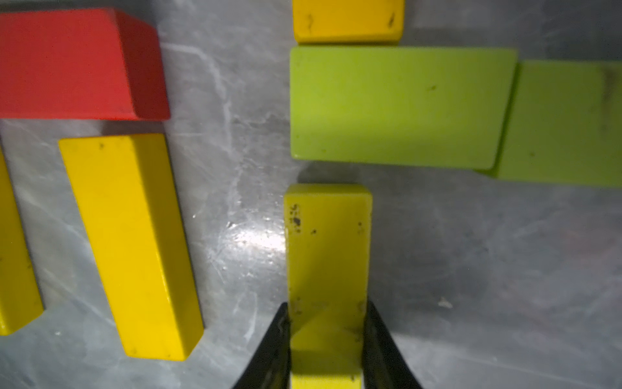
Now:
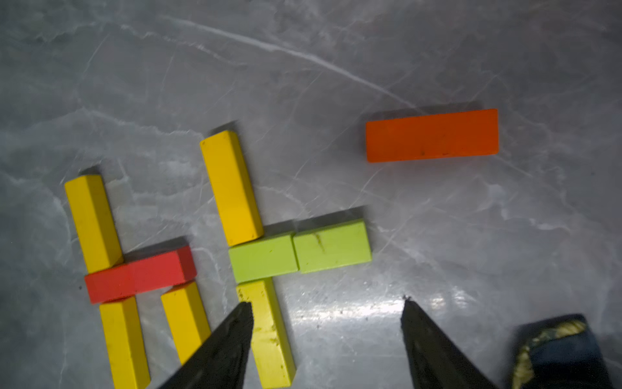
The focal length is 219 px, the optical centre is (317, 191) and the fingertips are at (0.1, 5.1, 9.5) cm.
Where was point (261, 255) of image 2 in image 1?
[399, 92]
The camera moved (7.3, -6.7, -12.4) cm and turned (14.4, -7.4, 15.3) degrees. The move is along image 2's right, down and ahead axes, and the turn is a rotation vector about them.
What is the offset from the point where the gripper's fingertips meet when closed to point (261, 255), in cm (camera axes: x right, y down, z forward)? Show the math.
In image 1: (399, 92)
Lens distortion: small
With the camera's turn undone = (399, 92) rotated by (-14.4, 7.4, -15.3) degrees = (402, 129)
Shift in x = 402 - 261 = 141 px
Pixels from centre = 402 - 317 = 85 px
Depth = (focal length * move right - pixels from centre * move ahead) / shift = (219 * 7.3 - 85 * (-12.4)) / 141 = (1598.7 - (-1054)) / 141 = 2652.7 / 141 = 18.8 cm
Right of the camera ~ -4.8 cm
Down from the camera ~ 5.2 cm
From the fingertips = (right, down, depth) - fingertips = (-4.8, 5.2, 18.8) - (0.1, 5.1, 9.5) = (-4.9, 0.1, 9.3) cm
Between the fingers? no
